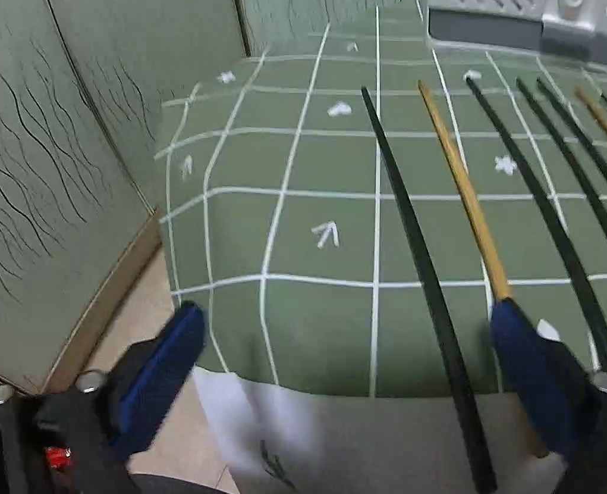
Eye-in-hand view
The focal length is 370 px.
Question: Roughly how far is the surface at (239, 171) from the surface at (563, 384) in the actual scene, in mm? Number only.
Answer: 183

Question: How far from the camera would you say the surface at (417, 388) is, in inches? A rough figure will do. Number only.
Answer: 5

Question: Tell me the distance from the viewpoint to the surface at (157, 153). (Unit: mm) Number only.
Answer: 252

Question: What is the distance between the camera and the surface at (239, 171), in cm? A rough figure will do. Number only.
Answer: 20

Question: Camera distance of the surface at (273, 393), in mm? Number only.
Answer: 152

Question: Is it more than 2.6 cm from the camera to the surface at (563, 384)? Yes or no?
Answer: Yes.

